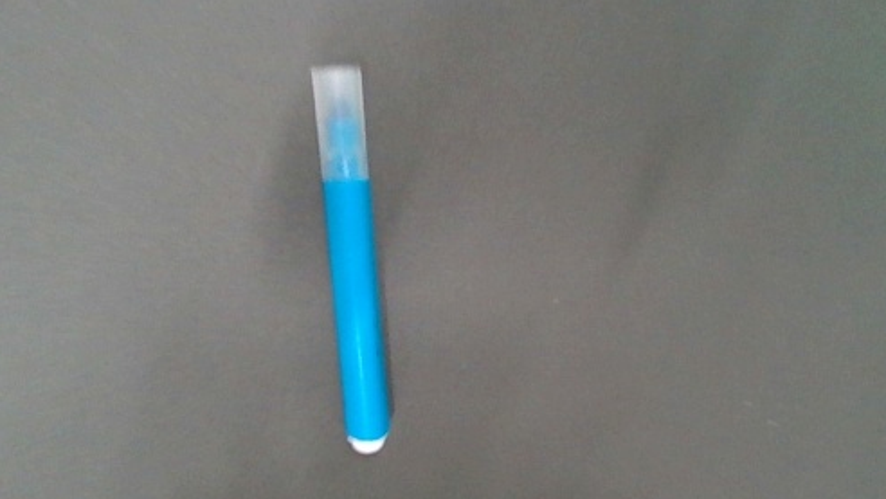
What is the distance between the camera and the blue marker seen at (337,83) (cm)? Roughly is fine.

22 centimetres

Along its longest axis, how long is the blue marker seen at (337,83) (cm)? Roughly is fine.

14 centimetres

